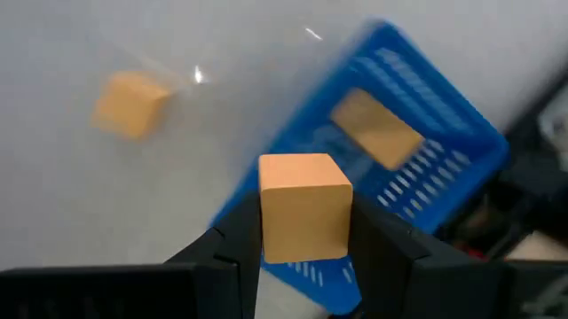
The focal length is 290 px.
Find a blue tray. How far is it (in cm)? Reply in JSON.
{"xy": [435, 115], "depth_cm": 18.5}
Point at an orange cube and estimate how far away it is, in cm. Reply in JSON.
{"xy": [303, 206], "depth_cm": 9.8}
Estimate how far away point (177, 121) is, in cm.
21.1
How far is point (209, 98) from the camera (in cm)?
20.7
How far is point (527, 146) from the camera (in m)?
0.207
